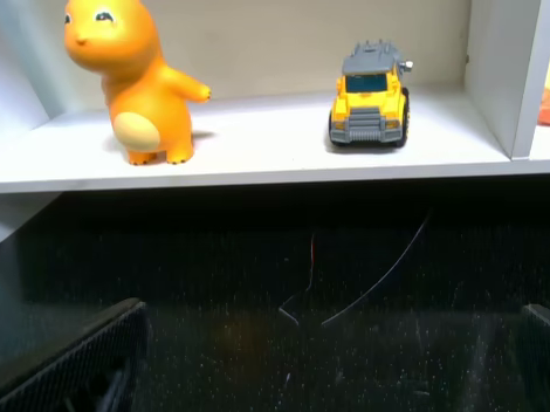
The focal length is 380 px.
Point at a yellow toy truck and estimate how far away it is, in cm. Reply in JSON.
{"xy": [370, 105], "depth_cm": 28.5}
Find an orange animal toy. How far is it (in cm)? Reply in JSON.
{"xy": [112, 45], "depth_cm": 27.4}
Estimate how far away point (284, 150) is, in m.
0.333
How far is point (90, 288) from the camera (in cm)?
35.8
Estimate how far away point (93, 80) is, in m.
0.496
